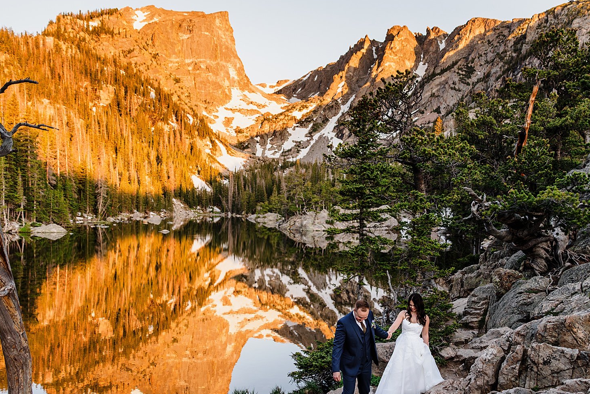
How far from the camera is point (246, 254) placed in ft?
128

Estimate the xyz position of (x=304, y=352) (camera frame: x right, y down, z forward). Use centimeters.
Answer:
(38, 567, 1275)

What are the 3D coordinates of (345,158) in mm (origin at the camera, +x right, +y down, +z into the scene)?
(1949, -1448, 13594)

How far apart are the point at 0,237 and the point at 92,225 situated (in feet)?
226

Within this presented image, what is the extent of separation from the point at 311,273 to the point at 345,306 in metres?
8.87

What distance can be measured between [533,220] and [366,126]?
663cm

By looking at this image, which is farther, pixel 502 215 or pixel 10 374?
pixel 502 215

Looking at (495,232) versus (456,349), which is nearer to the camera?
(456,349)

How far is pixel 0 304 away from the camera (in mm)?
5768

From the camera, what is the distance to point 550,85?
17632 millimetres

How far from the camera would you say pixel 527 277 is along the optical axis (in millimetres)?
11315

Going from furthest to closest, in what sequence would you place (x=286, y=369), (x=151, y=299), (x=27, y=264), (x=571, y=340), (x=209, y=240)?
(x=209, y=240)
(x=27, y=264)
(x=151, y=299)
(x=286, y=369)
(x=571, y=340)

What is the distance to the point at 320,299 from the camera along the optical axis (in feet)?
72.9

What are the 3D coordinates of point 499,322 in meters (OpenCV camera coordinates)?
(6.00, 3.69, 9.84)

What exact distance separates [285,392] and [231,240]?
42235mm

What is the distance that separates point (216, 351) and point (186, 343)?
1.82 m

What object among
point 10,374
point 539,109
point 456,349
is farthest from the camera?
point 539,109

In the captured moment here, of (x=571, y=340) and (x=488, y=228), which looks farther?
(x=488, y=228)

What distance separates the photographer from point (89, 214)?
243ft

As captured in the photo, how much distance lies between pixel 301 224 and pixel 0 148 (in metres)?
70.0

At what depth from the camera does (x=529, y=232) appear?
37.9 ft

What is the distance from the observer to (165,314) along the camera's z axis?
18820mm

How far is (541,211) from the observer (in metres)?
11.0
